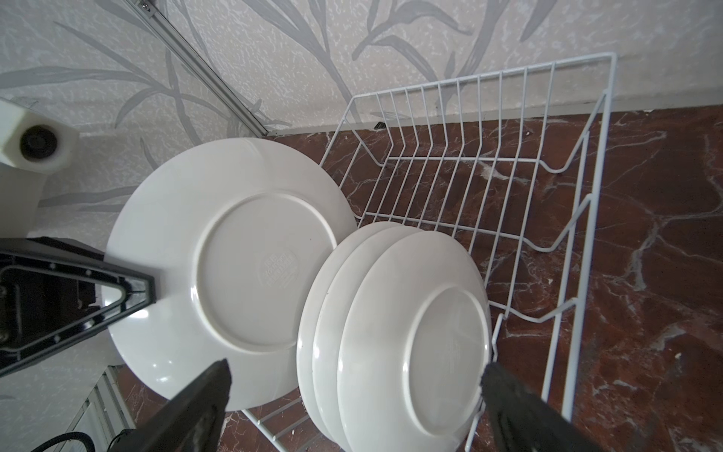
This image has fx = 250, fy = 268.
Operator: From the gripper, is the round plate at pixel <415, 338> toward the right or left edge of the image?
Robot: right
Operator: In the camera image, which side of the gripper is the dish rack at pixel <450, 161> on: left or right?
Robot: right
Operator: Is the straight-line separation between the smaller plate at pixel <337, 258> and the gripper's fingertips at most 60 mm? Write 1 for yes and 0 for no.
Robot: 0
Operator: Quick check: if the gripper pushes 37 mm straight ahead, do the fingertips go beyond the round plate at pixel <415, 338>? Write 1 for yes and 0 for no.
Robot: 0
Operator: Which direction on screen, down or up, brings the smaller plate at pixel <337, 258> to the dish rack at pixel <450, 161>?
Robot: up
